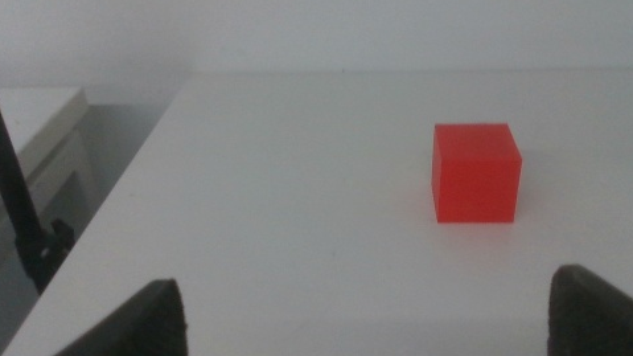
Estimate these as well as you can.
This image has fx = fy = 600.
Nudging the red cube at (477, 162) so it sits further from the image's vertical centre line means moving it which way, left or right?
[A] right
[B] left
A
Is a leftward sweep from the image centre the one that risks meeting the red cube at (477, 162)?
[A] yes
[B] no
B
